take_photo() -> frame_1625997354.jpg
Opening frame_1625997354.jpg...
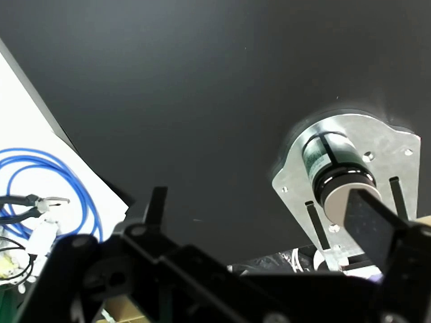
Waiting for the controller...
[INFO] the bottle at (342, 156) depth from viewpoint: 0.367 m
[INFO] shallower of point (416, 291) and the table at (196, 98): point (416, 291)
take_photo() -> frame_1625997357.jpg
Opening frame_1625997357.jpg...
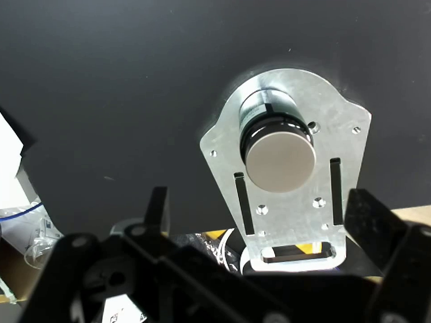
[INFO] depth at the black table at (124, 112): 0.398 m
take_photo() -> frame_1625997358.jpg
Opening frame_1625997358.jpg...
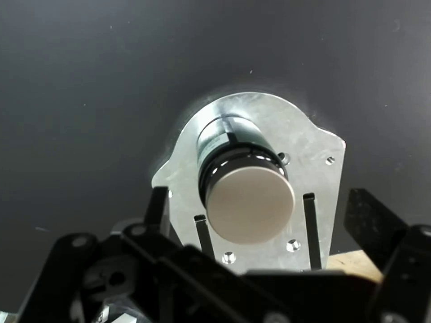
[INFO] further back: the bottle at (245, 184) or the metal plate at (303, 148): the metal plate
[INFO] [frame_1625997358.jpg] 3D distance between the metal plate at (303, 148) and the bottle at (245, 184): 0.139 m
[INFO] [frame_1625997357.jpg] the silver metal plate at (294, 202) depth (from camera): 0.419 m
